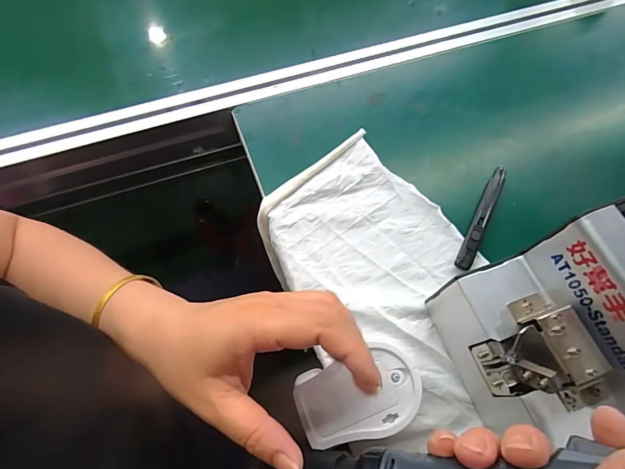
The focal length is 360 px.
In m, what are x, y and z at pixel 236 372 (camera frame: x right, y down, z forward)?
(-0.043, 0.078, 0.206)

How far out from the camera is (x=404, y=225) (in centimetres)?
37.3

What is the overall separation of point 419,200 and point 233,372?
263 mm

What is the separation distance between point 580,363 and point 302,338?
0.173 metres

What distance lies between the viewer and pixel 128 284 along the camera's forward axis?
267 millimetres

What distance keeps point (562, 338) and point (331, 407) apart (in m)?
0.157

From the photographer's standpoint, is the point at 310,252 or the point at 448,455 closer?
the point at 448,455

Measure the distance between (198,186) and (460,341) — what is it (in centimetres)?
77.6

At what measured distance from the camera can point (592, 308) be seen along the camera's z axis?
229mm

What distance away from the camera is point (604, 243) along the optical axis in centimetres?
21.2

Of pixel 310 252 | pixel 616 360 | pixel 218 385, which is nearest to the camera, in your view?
pixel 218 385

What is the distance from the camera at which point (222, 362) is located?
0.657 feet

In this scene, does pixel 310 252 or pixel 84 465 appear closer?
pixel 84 465

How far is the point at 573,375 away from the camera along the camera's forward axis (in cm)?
22.2

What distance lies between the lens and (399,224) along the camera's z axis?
0.373 metres

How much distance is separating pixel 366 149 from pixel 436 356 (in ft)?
0.728

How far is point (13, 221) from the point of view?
316mm

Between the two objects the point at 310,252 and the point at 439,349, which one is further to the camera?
the point at 310,252

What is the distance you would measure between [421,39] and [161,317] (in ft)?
1.575

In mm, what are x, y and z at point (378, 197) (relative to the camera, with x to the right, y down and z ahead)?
(69, -39, 384)

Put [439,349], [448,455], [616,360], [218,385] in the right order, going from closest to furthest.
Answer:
[448,455] < [218,385] < [616,360] < [439,349]

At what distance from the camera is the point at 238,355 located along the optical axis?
0.201 metres

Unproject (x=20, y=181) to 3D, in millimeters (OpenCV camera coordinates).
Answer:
(-332, -61, 412)
